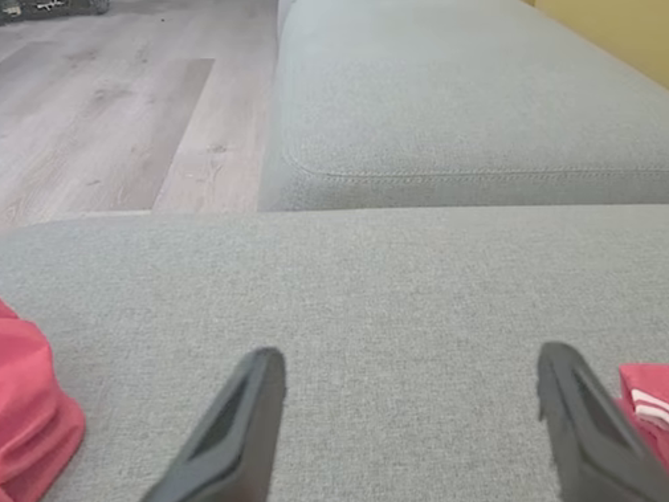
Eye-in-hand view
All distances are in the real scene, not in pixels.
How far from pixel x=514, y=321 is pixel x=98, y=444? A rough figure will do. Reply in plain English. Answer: Roughly 8 inches in a straight line.
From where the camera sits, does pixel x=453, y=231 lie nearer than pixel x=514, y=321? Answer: No
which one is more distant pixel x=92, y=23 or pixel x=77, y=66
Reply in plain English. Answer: Farther: pixel x=92, y=23
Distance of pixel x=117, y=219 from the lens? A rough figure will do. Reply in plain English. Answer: Roughly 21 inches from the viewpoint.
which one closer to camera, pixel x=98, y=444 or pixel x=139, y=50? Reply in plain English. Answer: Pixel x=98, y=444 is in front.
